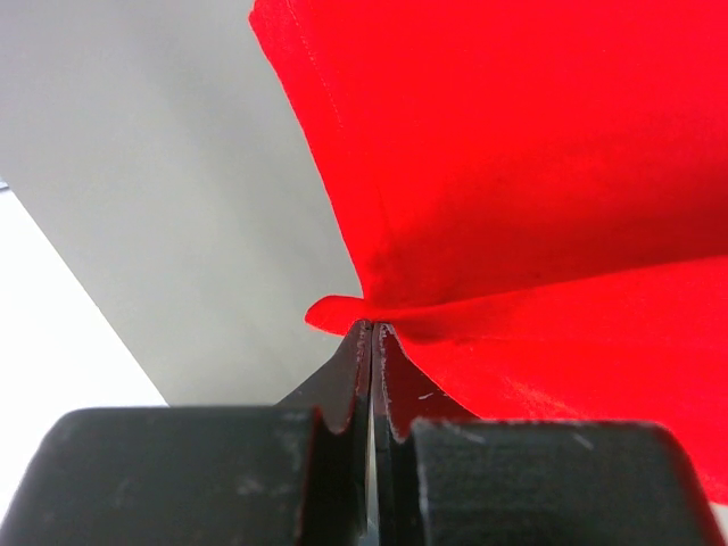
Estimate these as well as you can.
The Euclidean distance from the surface at x=305, y=191 to the surface at x=243, y=309 measures 9.8 cm.
The camera is separated from the surface at x=462, y=157 by 14.4 cm.
From where the picture was taken, the surface at x=340, y=190 is about 17.4 cm away.
Along the camera's viewing axis, the surface at x=346, y=360 is 10.5 cm out.
Along the camera's viewing axis, the surface at x=305, y=191 is 19.2 cm out.
